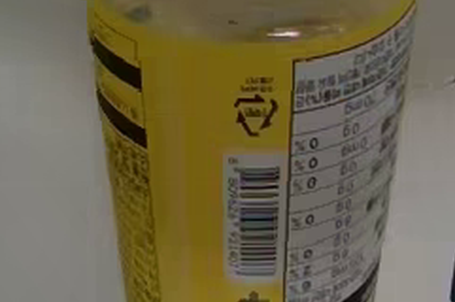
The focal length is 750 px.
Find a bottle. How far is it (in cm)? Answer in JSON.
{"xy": [252, 104], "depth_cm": 12.1}
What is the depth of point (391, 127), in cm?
13.9
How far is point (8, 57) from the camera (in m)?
0.218
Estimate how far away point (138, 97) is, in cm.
13.0
